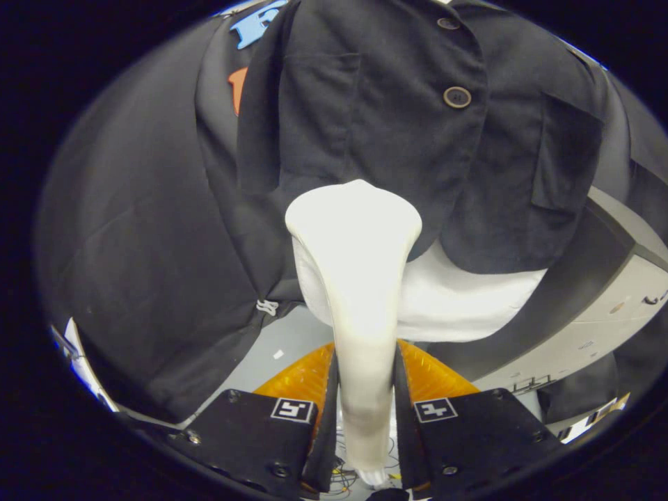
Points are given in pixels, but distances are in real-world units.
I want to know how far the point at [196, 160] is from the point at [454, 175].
0.848 metres
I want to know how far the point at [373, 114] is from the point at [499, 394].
0.231 metres
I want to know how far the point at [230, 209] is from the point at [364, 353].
0.884 metres
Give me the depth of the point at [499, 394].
0.053 metres
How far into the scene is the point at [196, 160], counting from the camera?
0.662 metres
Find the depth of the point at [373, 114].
0.162 metres
